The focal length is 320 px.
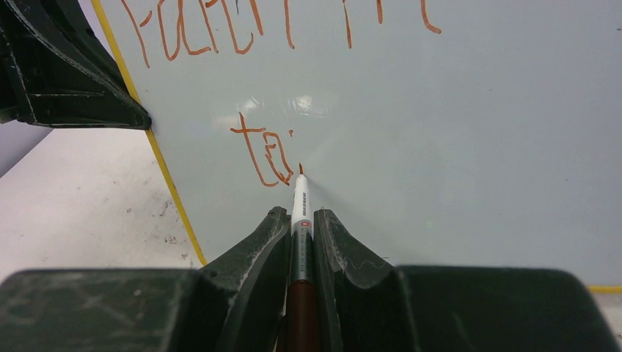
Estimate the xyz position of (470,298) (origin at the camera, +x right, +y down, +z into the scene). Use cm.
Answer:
(1.6, 1.2, 3.1)

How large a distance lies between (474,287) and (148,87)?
253 millimetres

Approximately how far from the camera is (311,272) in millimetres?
105

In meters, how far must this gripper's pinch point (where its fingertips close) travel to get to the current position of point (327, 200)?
0.09

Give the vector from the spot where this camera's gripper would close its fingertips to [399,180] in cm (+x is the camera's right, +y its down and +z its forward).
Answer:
(6.5, -1.5, 6.9)

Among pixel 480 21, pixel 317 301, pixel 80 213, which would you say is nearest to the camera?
pixel 317 301

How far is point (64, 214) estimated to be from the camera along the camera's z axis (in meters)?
0.47

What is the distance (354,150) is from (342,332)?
0.17 m

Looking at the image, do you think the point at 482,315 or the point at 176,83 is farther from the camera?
the point at 176,83

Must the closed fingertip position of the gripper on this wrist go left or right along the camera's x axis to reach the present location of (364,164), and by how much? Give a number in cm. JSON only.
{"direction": "right", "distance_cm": 4.2}

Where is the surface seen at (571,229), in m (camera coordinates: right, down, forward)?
(0.173, 0.036, 0.207)

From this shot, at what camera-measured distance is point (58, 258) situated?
41.7cm

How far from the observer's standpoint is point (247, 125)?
22.7 centimetres

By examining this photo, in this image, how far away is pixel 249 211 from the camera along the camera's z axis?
0.26 meters

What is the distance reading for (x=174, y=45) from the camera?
0.21m

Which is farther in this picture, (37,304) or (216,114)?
(216,114)

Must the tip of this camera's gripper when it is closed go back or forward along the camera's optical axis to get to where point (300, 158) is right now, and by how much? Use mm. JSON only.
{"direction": "forward", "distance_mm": 79}

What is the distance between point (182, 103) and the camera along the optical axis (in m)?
0.23

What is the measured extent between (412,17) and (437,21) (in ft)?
0.04

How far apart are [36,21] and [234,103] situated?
0.459ft

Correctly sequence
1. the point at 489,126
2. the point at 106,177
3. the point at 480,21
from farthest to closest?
the point at 106,177 > the point at 489,126 > the point at 480,21

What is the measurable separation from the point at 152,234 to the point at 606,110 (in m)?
0.44

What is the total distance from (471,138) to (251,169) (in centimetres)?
15.2

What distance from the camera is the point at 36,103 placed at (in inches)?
8.98

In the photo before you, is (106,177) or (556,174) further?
(106,177)

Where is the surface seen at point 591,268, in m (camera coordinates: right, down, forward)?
(0.196, 0.064, 0.217)

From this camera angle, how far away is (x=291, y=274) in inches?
4.15
